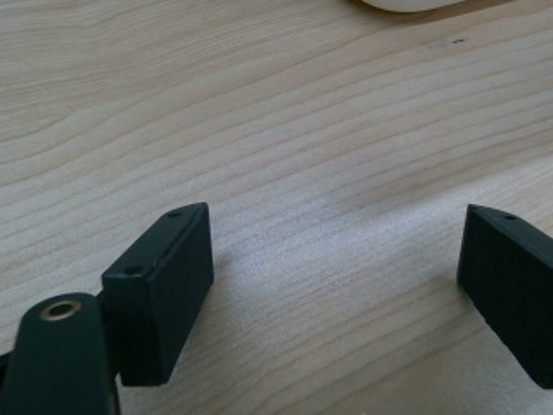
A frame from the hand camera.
Tell me which of pixel 436,54 and pixel 543,383 sits nearer to the lens.
(a) pixel 436,54
(b) pixel 543,383
b
How far is pixel 31,222 from me, looking through this camera?
(a) 11.8 cm
(b) 33.5 cm
(c) 19.8 cm
a
Which one is farther, camera-wise: pixel 165,56 or pixel 512,154?
(a) pixel 512,154
(b) pixel 165,56
b
